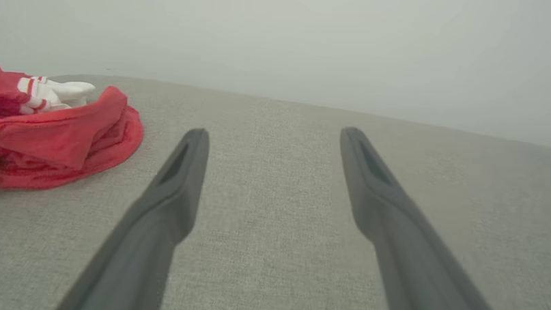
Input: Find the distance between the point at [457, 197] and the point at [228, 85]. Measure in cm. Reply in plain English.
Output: A straight line from the point at [457, 197] to the point at [228, 85] would be 47.8 cm long.
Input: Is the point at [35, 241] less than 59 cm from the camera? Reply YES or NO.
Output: YES
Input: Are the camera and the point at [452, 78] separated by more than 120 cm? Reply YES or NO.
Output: NO
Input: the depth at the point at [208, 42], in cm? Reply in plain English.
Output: Along the camera's viewing axis, the point at [208, 42] is 63.3 cm out.
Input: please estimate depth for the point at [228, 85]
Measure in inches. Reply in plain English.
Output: Seen from the camera, the point at [228, 85] lies at a depth of 26.7 in.
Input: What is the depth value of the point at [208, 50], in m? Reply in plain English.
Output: From where the picture was taken, the point at [208, 50] is about 0.642 m away.
